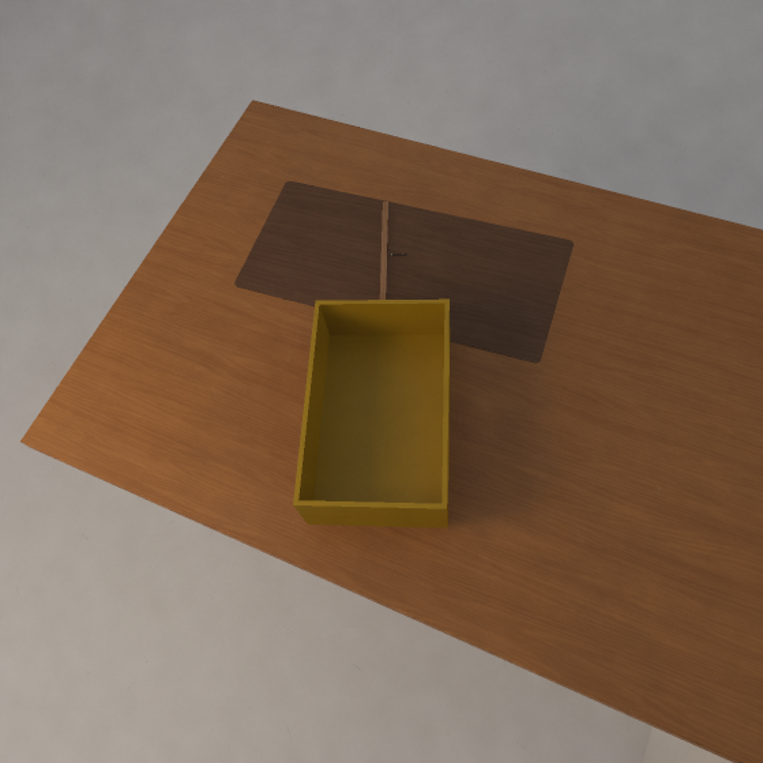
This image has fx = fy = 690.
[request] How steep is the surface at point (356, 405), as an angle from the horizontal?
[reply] 0°
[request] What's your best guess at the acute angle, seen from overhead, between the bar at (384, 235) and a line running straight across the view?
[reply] 88°
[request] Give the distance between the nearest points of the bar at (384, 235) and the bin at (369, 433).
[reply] 1.8 in
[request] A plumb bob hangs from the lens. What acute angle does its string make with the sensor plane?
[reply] 63°
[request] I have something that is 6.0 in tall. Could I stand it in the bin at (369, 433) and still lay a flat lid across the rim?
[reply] no
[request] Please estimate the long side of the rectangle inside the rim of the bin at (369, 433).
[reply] 11.3 in
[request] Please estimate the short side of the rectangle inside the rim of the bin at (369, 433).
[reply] 7.0 in
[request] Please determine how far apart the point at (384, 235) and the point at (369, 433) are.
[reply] 13.9 in
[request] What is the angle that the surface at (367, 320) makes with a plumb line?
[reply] 0°
